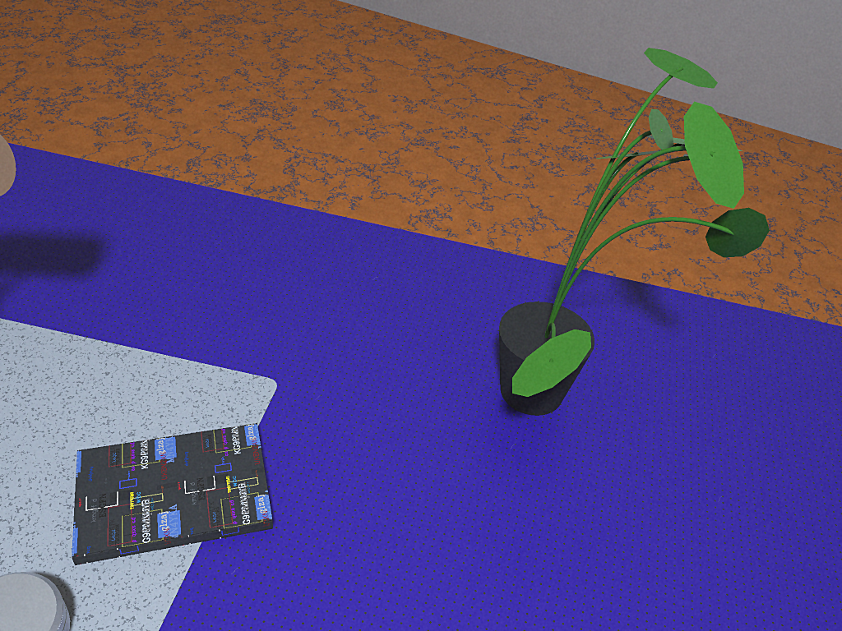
Q: From the book @ column 168, row 493, how far is the point at column 104, row 474?
A: 67 mm
Q: Of the point at column 104, row 474 and the point at column 182, row 366, which sits deeper in the scene?
A: The point at column 182, row 366
Q: please estimate depth for the book @ column 168, row 493
A: 739 mm
Q: How far away from the viewer does the point at column 747, row 149 sit?
A: 3107 mm
